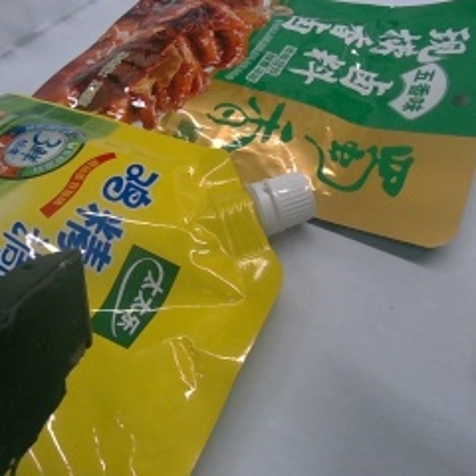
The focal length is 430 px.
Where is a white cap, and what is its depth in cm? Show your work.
Location: (284, 195)
Edge pixels: (258, 210), (309, 189)
Apparent size = √((309 - 258)² + (210 - 189)²) = 55 px
True size ≈ 2.1 cm
Distance from the camera = focal length × true size / apparent size = 430 × 2.1 / 55 = 16.4 cm
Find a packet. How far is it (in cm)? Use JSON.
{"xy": [336, 90], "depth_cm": 21.3}
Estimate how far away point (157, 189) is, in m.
0.16
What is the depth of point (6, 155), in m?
0.18
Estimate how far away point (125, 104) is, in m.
0.22
